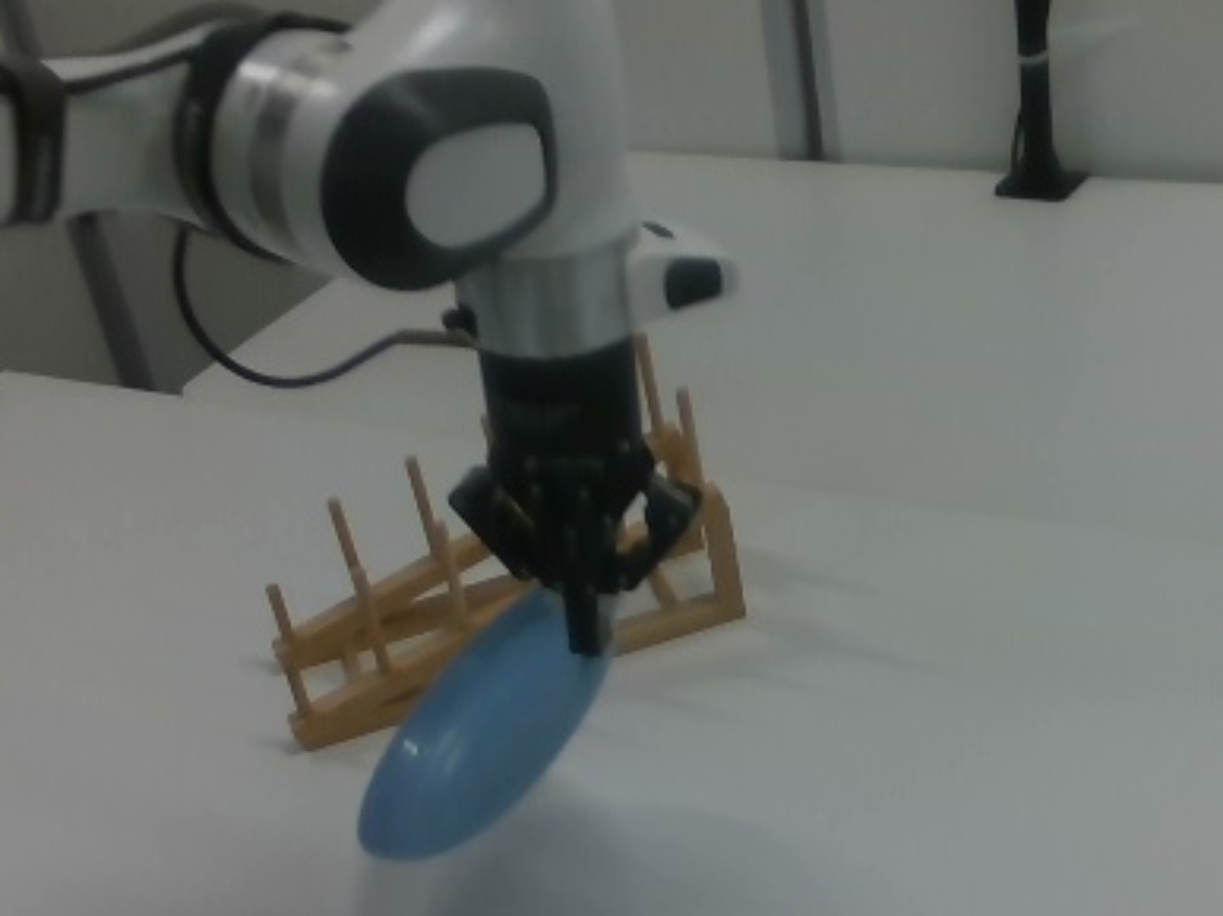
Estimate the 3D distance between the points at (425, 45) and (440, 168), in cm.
5.2
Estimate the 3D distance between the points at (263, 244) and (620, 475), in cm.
20.5
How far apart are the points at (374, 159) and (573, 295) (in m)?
0.133
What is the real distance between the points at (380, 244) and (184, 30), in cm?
15.5
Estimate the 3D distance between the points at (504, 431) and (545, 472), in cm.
4.0
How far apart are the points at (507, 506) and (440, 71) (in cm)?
26.6
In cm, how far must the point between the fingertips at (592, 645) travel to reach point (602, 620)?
2.4
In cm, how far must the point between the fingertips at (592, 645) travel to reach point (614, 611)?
2.6
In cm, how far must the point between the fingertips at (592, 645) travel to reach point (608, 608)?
3.3
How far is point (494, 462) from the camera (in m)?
0.939
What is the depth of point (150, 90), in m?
0.795
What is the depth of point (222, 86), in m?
0.785
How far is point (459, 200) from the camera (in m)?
0.768
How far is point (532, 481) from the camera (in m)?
0.928
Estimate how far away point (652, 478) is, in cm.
93.1
